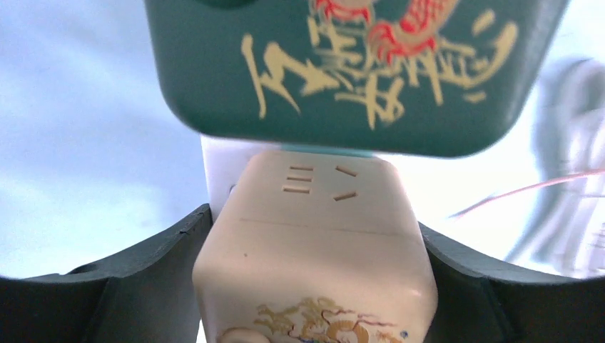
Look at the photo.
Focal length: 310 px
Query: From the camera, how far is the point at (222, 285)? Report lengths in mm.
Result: ~70 mm
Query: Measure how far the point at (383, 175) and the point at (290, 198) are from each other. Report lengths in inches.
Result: ~1.3 in
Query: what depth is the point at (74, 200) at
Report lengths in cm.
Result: ~15.3 cm
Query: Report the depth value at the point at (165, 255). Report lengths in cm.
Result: ~8.4 cm
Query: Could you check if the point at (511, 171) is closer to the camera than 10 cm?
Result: No
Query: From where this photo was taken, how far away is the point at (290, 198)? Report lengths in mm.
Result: ~88 mm
